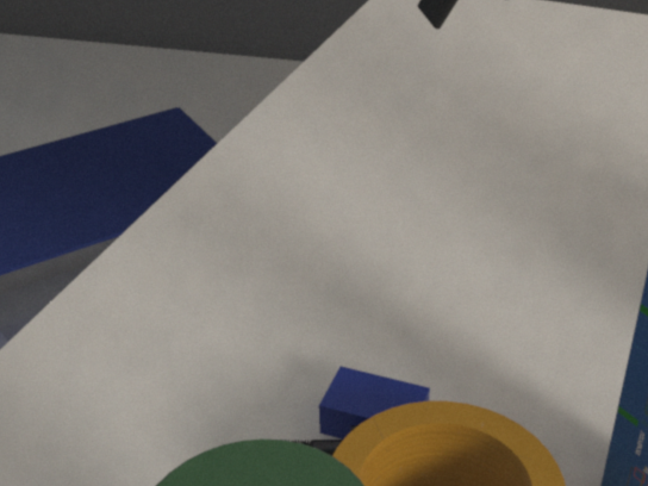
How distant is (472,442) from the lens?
0.449 meters

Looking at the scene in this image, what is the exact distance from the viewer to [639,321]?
1.295ft

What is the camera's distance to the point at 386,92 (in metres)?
0.829

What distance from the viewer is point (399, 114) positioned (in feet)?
2.610

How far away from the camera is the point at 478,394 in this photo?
0.529 metres

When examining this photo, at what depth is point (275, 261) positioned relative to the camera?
2.081ft

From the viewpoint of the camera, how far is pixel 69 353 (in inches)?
22.29

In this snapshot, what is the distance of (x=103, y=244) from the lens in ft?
4.772
